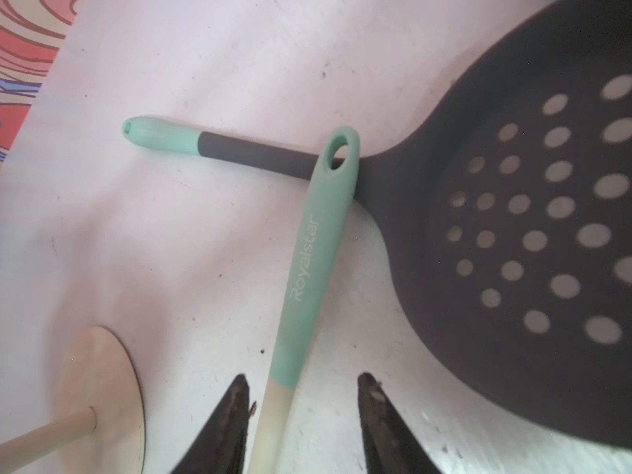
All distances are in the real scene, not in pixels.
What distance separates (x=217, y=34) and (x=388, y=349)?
226mm

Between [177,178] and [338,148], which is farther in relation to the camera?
[177,178]

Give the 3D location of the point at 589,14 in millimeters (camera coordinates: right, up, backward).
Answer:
(73, 56, -76)

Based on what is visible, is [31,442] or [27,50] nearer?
[31,442]

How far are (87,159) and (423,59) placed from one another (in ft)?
1.050

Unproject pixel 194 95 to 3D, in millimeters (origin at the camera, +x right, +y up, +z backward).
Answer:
(-94, 101, -197)

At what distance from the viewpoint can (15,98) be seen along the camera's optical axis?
13.87 inches

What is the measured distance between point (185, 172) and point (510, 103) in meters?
0.194

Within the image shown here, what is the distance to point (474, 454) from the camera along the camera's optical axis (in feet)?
0.359

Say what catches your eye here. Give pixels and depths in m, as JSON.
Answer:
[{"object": "handle sleeve", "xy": [313, 254], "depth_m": 0.117}]

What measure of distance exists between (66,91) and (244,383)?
1.302 feet

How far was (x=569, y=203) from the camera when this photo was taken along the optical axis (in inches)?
2.96

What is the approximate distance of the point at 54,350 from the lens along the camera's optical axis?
26.7 cm

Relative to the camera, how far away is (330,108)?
0.148m

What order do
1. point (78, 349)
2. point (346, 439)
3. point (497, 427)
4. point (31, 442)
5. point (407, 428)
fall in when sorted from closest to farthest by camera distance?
point (407, 428) → point (497, 427) → point (346, 439) → point (31, 442) → point (78, 349)

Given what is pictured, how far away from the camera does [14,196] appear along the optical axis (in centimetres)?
34.7

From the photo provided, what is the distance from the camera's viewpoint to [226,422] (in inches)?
2.72

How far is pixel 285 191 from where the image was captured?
15.6 centimetres
